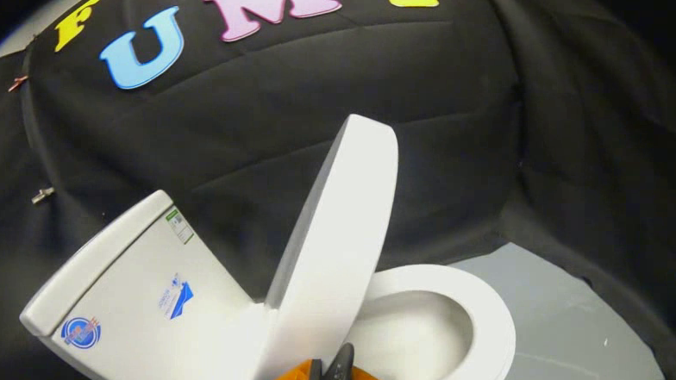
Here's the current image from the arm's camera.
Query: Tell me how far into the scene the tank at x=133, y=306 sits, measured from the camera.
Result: That's 25.5 cm.
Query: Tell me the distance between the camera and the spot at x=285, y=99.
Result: That's 75.4 cm.
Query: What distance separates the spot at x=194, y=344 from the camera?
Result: Its depth is about 30.6 cm.
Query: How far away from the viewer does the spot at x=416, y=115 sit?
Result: The spot at x=416, y=115 sits about 79.2 cm away.
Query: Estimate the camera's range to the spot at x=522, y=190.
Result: That's 90.6 cm.
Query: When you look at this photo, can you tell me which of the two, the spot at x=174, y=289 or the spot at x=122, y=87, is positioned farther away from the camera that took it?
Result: The spot at x=122, y=87, it's more distant.
